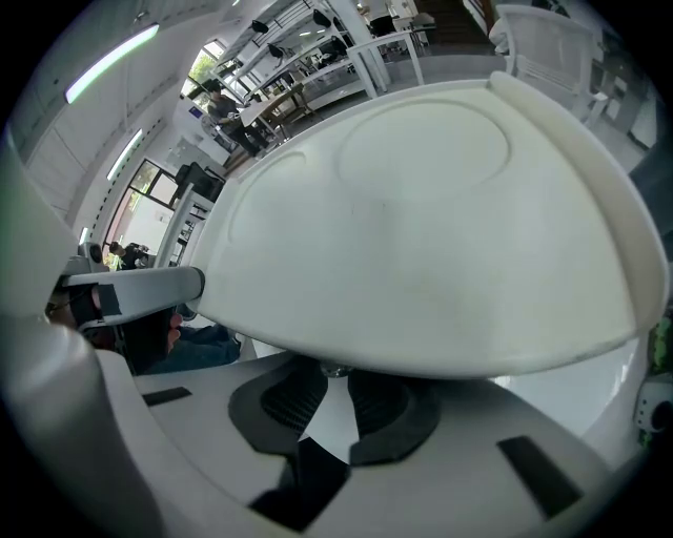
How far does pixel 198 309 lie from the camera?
112 millimetres

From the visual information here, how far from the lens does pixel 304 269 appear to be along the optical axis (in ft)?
0.294

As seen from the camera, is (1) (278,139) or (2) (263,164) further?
(1) (278,139)

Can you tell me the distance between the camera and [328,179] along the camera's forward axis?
0.100m

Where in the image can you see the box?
(421, 231)

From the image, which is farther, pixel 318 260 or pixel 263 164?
pixel 263 164

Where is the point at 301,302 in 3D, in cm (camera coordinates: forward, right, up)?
(8.4, -2.0, -1.9)

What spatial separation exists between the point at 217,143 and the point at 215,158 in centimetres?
48.6

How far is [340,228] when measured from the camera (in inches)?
3.45

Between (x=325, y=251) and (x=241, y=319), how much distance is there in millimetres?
71

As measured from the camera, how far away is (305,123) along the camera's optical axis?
2.129 meters

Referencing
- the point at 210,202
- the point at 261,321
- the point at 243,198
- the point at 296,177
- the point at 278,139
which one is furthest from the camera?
the point at 278,139

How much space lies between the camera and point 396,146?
7.3 centimetres

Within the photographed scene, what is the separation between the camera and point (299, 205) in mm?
104

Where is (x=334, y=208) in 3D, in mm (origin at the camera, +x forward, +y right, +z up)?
(93, -2, 36)

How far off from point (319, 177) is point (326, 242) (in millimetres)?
52

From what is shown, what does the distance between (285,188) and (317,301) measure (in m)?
0.091

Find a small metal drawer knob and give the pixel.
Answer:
[334,368]

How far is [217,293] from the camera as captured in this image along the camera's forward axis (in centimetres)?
10.7
